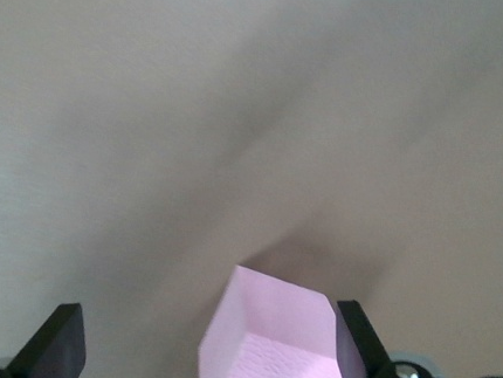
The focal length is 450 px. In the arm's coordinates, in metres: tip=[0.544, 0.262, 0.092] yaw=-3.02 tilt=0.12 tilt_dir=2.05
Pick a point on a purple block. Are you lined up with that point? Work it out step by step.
Purple block: pixel (268, 348)
Where the gripper would land: (213, 217)
Error right in the image ≈ 0.024 m
Error up in the image ≈ -0.040 m
Image right, in the arm's axes = (cos(yaw), sin(yaw)) = (cos(-3.02), sin(-3.02)) = (-0.993, -0.121)
Image up, in the arm's axes = (-sin(yaw), cos(yaw)) = (0.121, -0.993)
Move = error right × image right + error up × image up = 0.024 × (-0.993, -0.121) + (-0.040) × (0.121, -0.993) = (-0.029, 0.037) m
Goal = tip + move = (0.544, 0.262) + (-0.029, 0.037) = (0.515, 0.299) m
Length of the move = √((-0.029)² + 0.037²) = 0.047 m
Lined up (within 0.02 m)? 0.047 ≥ 0.02, so no
